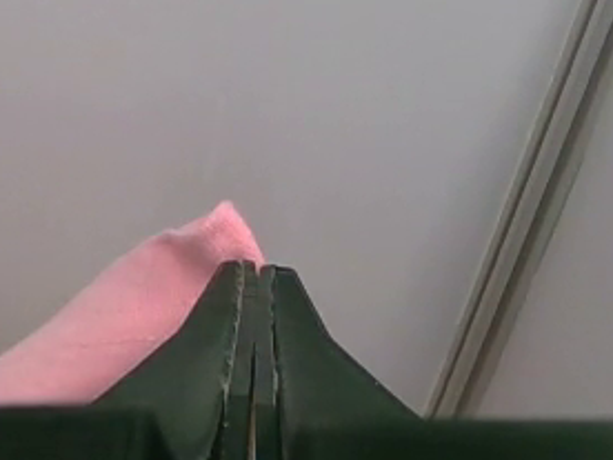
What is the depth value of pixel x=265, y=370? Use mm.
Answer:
97 mm
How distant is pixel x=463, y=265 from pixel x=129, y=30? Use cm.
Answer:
33.4 cm
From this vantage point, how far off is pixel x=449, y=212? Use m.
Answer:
0.695 m
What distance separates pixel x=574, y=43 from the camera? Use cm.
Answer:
60.4 cm
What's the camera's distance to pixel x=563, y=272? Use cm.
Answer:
65.5 cm
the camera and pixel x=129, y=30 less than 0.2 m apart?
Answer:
no
